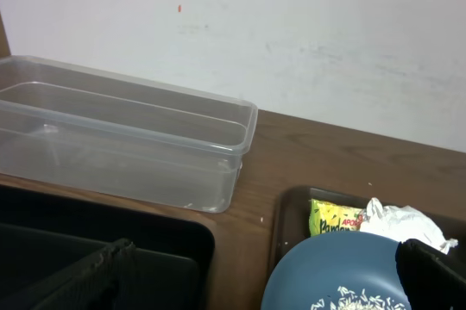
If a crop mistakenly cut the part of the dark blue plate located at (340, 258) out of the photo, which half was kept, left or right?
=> left
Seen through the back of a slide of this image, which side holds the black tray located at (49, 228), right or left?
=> right
